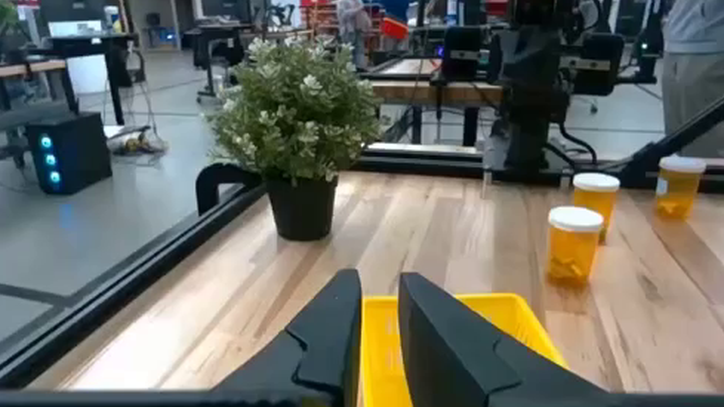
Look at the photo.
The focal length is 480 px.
(1) A gripper heading camera-right to come level with the plant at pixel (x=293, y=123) halts here. Which error is this, overshot or stopped short? Return JSON.
Solution: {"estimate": "overshot"}
(2) If someone crossed the plant over to the gripper's opposite side, would it move left or right as seen by the camera? Return JSON.
Solution: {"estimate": "right"}
